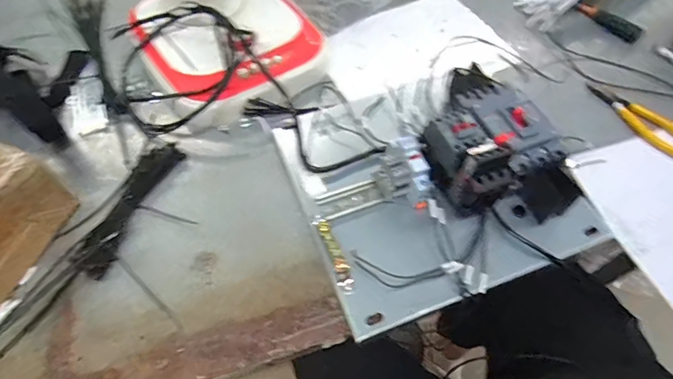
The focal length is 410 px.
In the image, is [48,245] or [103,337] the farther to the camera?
[48,245]

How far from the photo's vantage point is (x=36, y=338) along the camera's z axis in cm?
42.2

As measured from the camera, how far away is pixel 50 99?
587mm

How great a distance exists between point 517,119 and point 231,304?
0.386m

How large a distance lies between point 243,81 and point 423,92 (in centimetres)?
25.0

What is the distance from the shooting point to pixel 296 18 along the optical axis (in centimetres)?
63.7

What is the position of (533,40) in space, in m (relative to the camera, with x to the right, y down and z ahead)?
(0.324, -0.244, 0.680)

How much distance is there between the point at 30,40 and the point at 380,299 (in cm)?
65.2

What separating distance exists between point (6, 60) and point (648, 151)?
906mm

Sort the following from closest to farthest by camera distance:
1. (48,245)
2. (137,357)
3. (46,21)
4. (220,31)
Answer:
(137,357), (48,245), (220,31), (46,21)

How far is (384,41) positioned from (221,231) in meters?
0.420

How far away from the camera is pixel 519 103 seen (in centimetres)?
51.2

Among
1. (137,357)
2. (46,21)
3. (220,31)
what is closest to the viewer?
(137,357)

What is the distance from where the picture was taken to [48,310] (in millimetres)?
433

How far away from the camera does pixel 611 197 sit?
52.2cm

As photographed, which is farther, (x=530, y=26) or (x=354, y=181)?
(x=530, y=26)

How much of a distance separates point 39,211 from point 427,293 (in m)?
0.428

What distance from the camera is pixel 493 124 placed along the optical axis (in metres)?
0.480

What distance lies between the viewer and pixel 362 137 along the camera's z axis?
541mm

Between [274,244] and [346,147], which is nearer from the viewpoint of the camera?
[274,244]

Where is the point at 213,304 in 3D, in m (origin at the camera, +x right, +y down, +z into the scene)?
(-0.131, 0.122, 0.441)

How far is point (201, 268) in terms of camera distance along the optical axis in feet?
1.519

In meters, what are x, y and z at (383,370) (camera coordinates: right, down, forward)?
(0.059, 0.227, 0.518)
